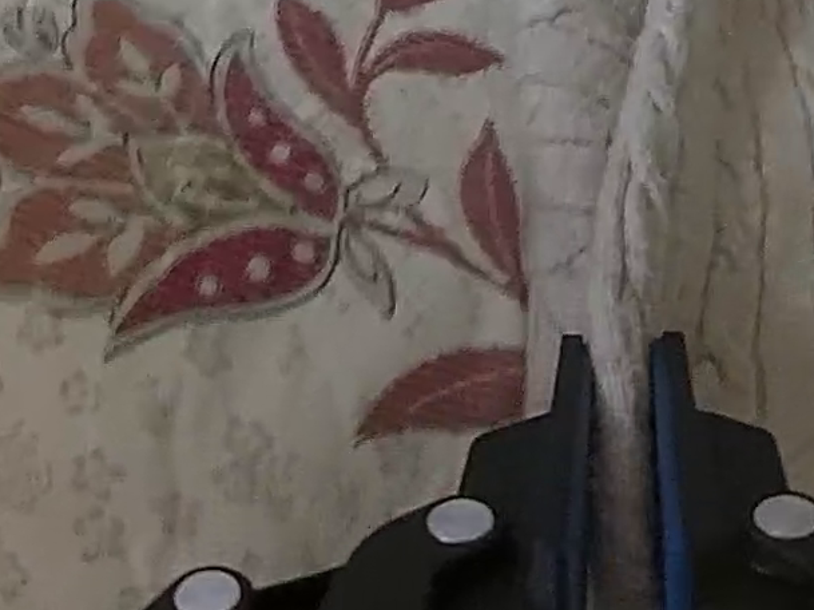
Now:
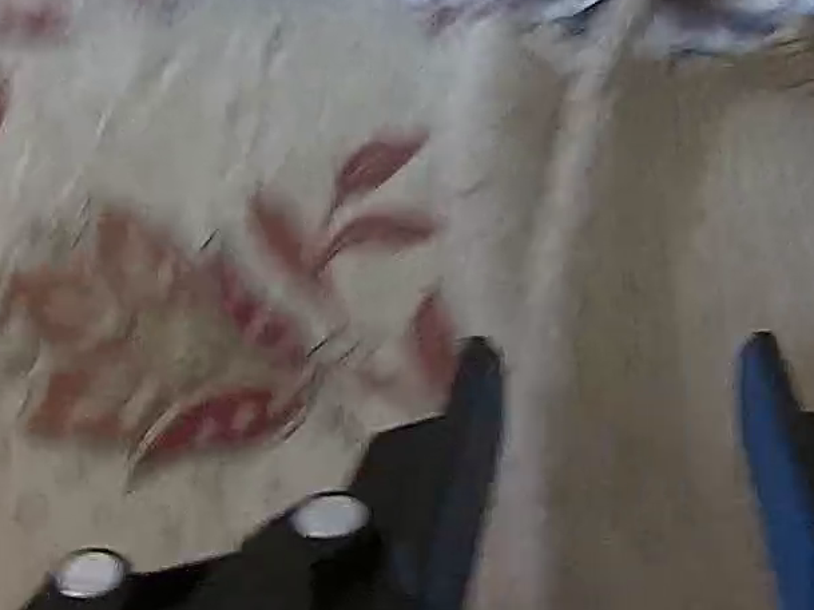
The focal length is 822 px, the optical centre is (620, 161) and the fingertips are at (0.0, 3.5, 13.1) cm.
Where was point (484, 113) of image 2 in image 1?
out of view
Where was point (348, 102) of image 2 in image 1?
out of view
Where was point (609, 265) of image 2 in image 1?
[699, 131]
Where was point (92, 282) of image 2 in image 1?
[77, 90]
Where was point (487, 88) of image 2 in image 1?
out of view
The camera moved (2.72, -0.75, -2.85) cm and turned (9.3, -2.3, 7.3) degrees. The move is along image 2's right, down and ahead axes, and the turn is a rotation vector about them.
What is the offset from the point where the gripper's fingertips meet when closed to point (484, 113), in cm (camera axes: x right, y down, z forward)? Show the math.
In image 1: out of view, so can't triangulate
Estimated depth ~ 23.5 cm
Right of the camera = (x - centre x) * depth / focal length = (484 - 620) * 23.5 / 822 = -3.9 cm
Down from the camera = (y - centre y) * depth / focal length = (113 - 161) * 23.5 / 822 = -1.4 cm
From the fingertips = (right, down, depth) - fingertips = (-3.9, -1.4, 23.5) - (0.0, 3.5, 13.1) = (-3.9, -4.9, 10.4) cm
Between the fingers? no
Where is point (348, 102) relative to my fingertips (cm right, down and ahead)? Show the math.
In image 1: out of view, so can't triangulate
Estimated depth ~ 23.5 cm
Right of the camera ~ -8.1 cm
Down from the camera ~ -1.8 cm
From the fingertips = (right, down, depth) - fingertips = (-8.1, -1.8, 23.5) - (0.0, 3.5, 13.1) = (-8.1, -5.3, 10.4) cm
Between the fingers? no
